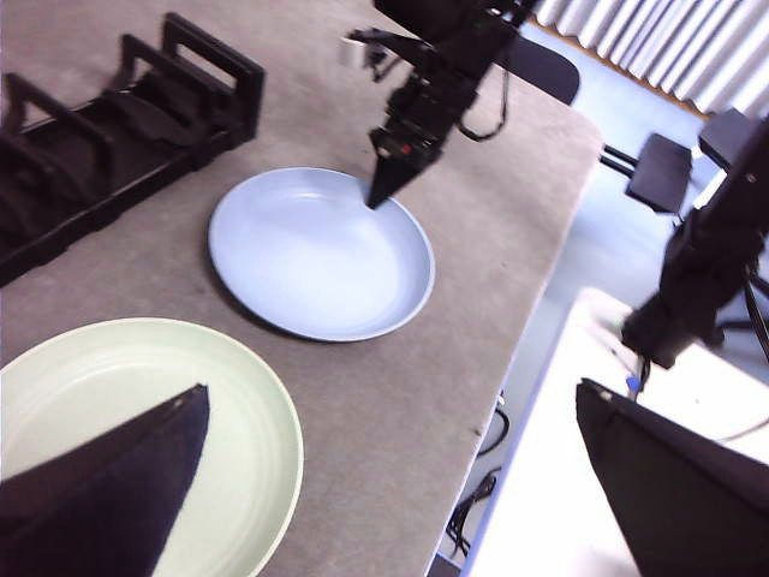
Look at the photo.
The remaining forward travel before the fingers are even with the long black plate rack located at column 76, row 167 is 0.356 m.
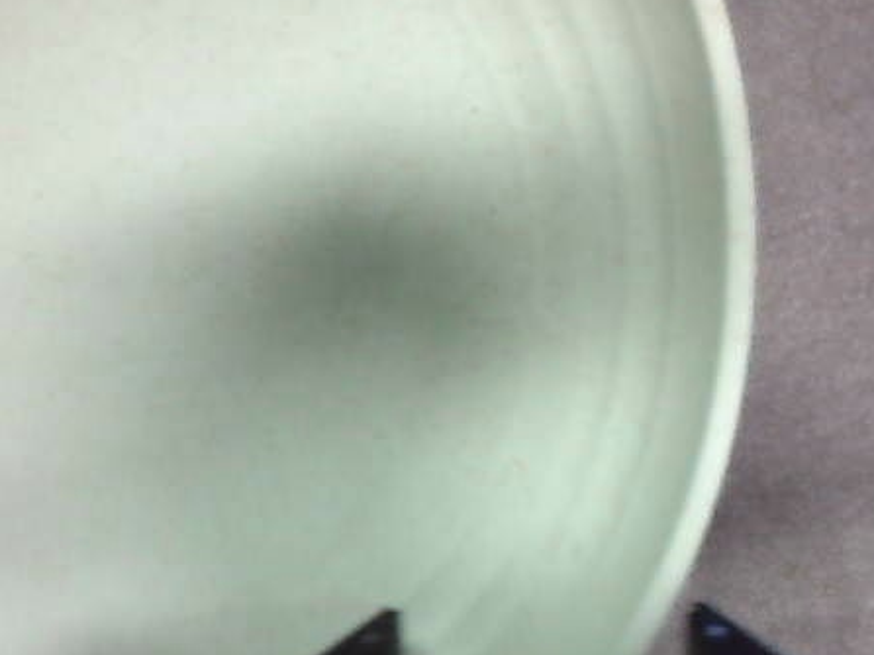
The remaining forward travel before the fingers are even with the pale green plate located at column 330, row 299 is 0.051 m.
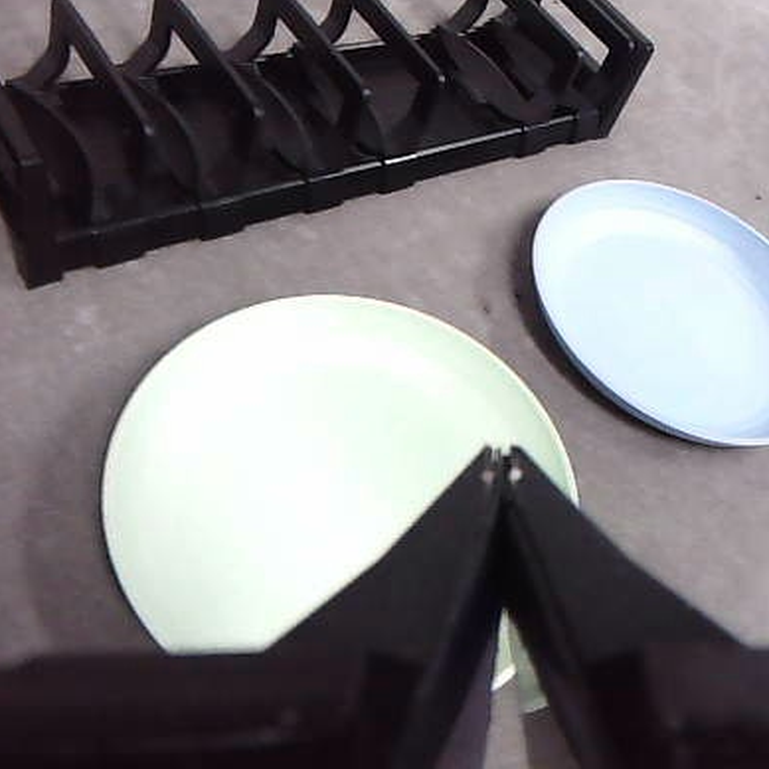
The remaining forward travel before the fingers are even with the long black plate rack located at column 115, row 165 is 0.327 m.
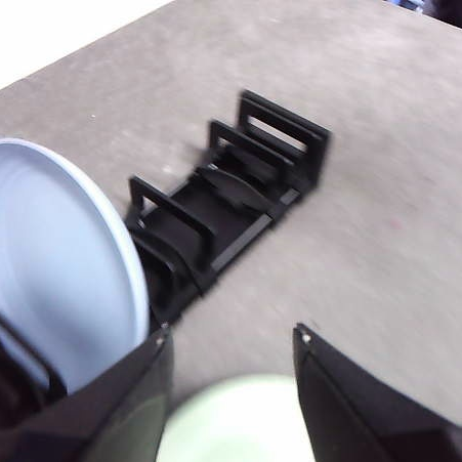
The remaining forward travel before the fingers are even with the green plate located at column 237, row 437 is 0.172 m.
